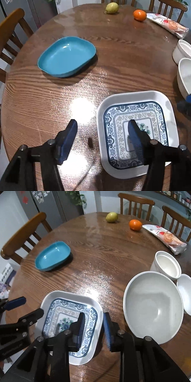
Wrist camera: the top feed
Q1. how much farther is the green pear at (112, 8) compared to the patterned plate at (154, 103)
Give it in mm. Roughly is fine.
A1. 146 mm

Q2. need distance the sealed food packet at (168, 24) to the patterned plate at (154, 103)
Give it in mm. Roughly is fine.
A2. 397 mm

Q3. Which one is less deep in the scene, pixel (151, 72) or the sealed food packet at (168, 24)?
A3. pixel (151, 72)

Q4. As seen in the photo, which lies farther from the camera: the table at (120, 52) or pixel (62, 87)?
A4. the table at (120, 52)

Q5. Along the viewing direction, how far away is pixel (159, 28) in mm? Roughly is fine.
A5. 325 mm

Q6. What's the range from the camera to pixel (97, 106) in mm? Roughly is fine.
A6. 199 mm

